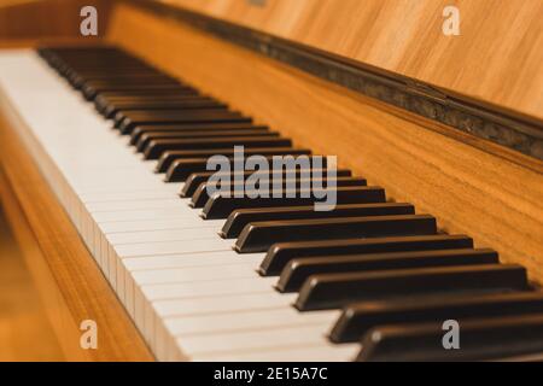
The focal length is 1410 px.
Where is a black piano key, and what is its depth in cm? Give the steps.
Pixel: (406, 284)
Edge pixels: (299, 293), (524, 274)
Span in the image = √((524 - 299)² + (293 - 274)²) = 226 px
Actual span ≈ 8.2 cm
Distance = focal length · actual span / span in the image = 1410 · 8.2 / 226 = 51.2 cm
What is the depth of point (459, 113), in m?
0.58
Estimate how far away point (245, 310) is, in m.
0.51
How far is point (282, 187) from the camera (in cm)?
65.8
